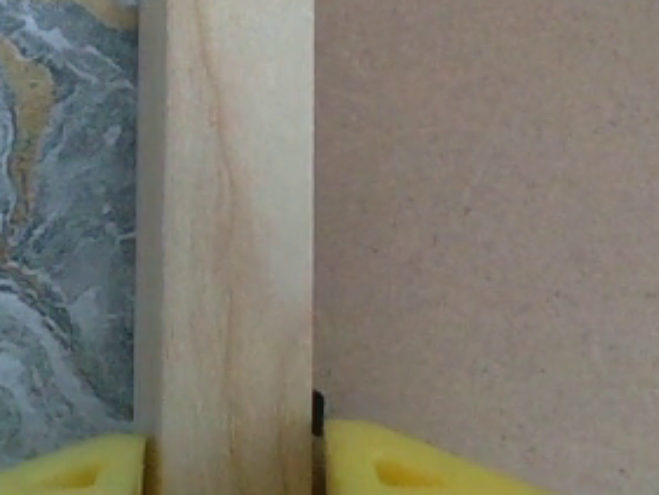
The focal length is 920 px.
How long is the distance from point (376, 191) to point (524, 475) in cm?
3.9

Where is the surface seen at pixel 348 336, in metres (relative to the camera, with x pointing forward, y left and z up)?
(0.108, -0.002, -0.010)

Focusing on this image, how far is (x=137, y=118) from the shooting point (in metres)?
0.10

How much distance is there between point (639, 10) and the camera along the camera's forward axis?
0.12 meters

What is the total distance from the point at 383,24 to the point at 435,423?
0.154 ft

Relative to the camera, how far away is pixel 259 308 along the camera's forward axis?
0.09 m

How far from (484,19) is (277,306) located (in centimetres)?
4.6

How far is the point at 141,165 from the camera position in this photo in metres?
0.09

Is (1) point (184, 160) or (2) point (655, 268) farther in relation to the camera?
(2) point (655, 268)

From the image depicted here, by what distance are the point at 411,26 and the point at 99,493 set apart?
63 mm

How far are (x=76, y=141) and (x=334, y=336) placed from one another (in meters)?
0.04

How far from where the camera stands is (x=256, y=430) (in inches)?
3.48

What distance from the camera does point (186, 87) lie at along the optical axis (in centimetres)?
8.3

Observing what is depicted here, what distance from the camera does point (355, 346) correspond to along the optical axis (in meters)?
0.11

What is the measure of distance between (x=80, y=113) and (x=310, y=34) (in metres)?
0.03

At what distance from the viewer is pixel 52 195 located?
0.314 feet

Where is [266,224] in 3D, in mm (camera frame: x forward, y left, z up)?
(88, 6, 2)

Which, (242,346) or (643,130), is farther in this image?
(643,130)

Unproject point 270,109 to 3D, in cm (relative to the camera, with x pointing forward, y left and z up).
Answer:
(8.7, 0.6, 1.3)

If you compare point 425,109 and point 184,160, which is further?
point 425,109

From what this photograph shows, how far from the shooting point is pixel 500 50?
11.2 cm
